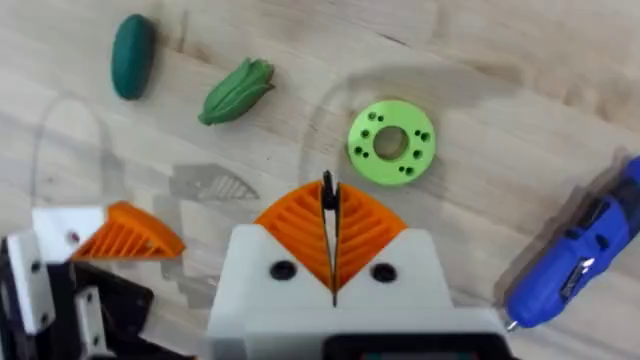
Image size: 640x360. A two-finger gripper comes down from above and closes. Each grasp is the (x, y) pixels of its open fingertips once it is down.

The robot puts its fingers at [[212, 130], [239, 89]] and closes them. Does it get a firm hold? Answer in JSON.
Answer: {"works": false, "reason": "finger_hits_object"}

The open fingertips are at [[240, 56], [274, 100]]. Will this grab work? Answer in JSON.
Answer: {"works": true}

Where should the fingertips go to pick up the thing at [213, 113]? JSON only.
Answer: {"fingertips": [[222, 73], [257, 116]]}

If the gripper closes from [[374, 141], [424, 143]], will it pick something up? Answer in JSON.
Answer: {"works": false, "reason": "too_narrow"}

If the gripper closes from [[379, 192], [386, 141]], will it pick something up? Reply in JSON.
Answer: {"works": true}

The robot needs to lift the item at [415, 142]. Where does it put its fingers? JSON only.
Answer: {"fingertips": [[386, 144], [433, 110]]}

